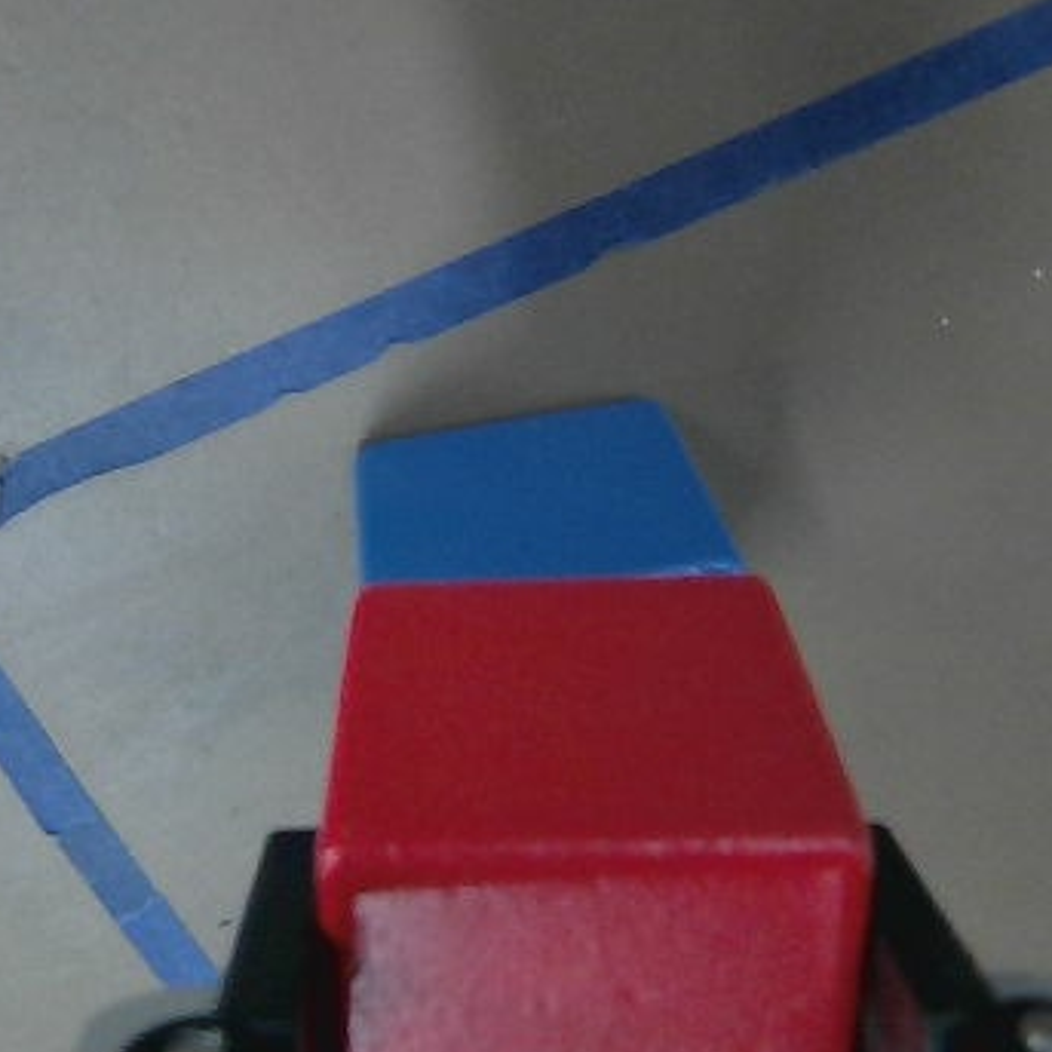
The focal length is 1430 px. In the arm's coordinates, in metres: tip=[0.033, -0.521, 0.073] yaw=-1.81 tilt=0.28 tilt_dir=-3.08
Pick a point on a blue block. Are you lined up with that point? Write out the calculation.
Blue block: pixel (575, 495)
Going straight down, the gripper lands at: (574, 903)
Gap right in the picture ≈ 0.008 m
Gap up in the picture ≈ 0.025 m
Picture right, in the arm's axes = (cos(yaw), sin(yaw)) = (cos(-1.81), sin(-1.81)) = (-0.237, -0.972)
Picture up, in the arm's axes = (-sin(yaw), cos(yaw)) = (0.972, -0.237)
Move = gap right · picture right + gap up · picture up = 0.008 · (-0.237, -0.972) + 0.025 · (0.972, -0.237) = (0.022, -0.014) m
Goal = tip + move = (0.033, -0.521) + (0.022, -0.014) = (0.055, -0.535) m
Distance to move = √(0.022² + (-0.014)²) = 0.026 m
Lined up (within 0.02 m)? 0.026 ≥ 0.02, so no
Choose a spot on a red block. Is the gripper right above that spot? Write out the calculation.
Red block: pixel (596, 863)
Going straight down, the gripper lands at: (574, 903)
Gap right in the picture ≈ -0.002 m
Gap up in the picture ≈ 0.024 m
Picture right, in the arm's axes = (cos(yaw), sin(yaw)) = (cos(-1.81), sin(-1.81)) = (-0.237, -0.972)
Picture up, in the arm's axes = (-sin(yaw), cos(yaw)) = (0.972, -0.237)
Move = gap right · picture right + gap up · picture up = -0.002 · (-0.237, -0.972) + 0.024 · (0.972, -0.237) = (0.024, -0.004) m
Goal = tip + move = (0.033, -0.521) + (0.024, -0.004) = (0.057, -0.525) m
Distance to move = √(0.024² + (-0.004)²) = 0.024 m
Lined up (within 0.02 m)? 0.024 ≥ 0.02, so no
